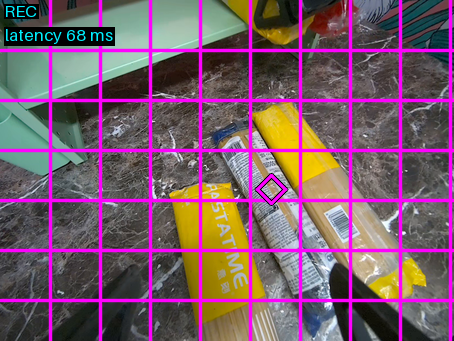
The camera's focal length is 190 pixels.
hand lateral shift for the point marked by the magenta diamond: right 2 in
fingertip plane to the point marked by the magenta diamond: 6 in
